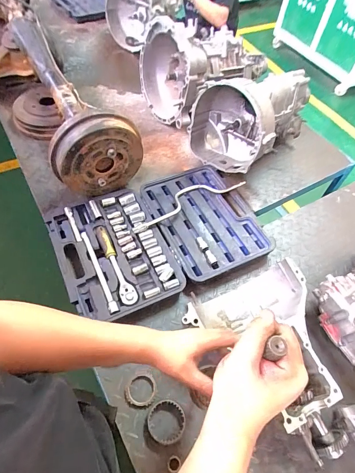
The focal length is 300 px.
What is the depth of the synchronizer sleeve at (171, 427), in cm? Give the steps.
Edges: (165, 399), (165, 446)
Physical size ≈ 9.8 cm
Apparent size = 446 − 399 = 47 px
Depth = focal length × physical size ÷ apparent size = 300 × 9.8 ÷ 47 = 62.6 cm
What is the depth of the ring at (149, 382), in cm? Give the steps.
Edges: (142, 372), (142, 408)
Physical size ≈ 7.8 cm
Apparent size = 408 − 372 = 36 px
Depth = focal length × physical size ÷ apparent size = 300 × 7.8 ÷ 36 = 65.0 cm
